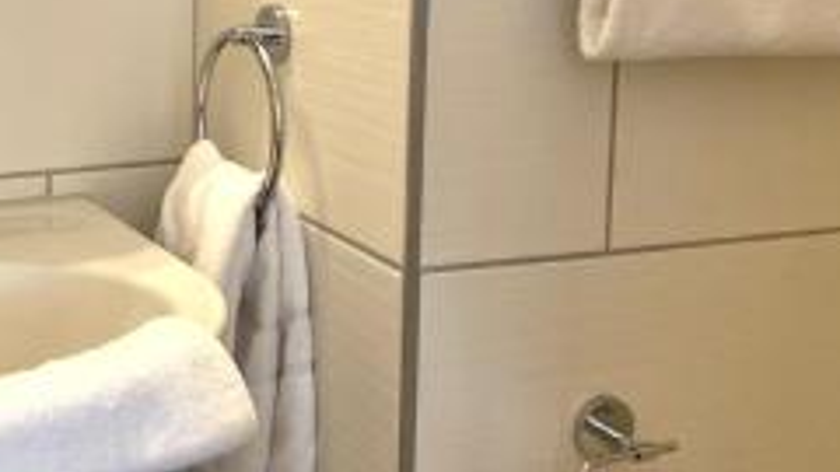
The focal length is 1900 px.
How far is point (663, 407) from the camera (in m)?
1.41
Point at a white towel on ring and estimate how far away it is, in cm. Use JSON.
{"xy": [253, 309], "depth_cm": 147.5}
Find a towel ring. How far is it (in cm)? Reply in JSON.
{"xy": [267, 61], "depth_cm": 148.6}
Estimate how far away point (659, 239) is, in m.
1.39
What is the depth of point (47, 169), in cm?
160.4
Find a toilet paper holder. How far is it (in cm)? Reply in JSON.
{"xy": [603, 452], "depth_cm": 138.2}
